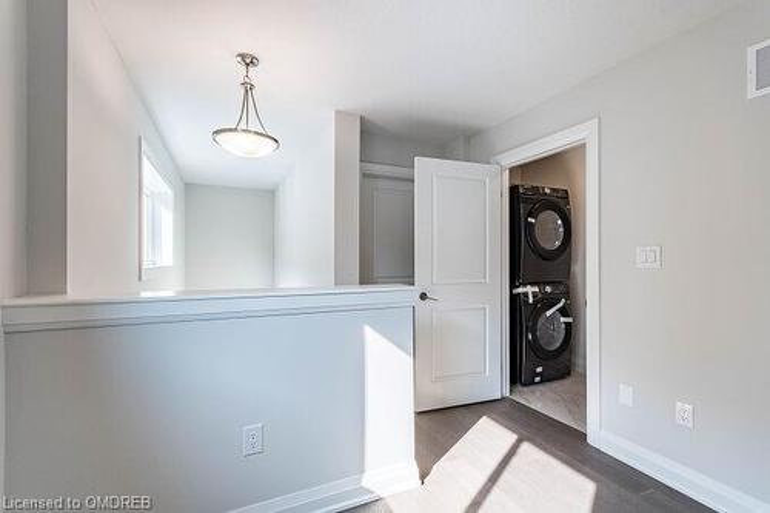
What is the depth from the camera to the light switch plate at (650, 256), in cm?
199.6
